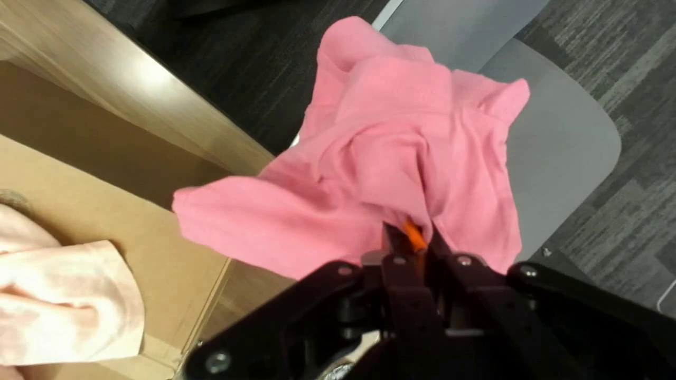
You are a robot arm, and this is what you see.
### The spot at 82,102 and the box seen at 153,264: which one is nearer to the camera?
box seen at 153,264

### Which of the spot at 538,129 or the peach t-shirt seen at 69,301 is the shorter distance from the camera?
peach t-shirt seen at 69,301

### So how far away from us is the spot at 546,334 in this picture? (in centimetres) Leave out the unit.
9

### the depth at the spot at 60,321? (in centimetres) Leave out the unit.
41

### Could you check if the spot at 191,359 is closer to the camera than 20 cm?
Yes.

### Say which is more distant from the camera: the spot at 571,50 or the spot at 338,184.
spot at 571,50

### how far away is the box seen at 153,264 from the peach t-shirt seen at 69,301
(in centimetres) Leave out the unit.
9

